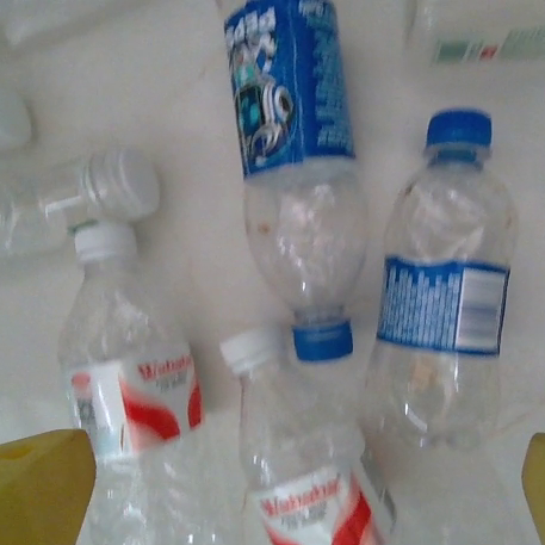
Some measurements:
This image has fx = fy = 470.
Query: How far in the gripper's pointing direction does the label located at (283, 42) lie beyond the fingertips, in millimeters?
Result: About 166 millimeters
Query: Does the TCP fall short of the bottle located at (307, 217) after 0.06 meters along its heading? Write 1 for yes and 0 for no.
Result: 1
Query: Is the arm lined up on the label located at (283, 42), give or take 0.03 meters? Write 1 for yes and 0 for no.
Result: 0
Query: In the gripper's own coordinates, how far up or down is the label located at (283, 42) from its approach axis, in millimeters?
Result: Up by 76 millimeters
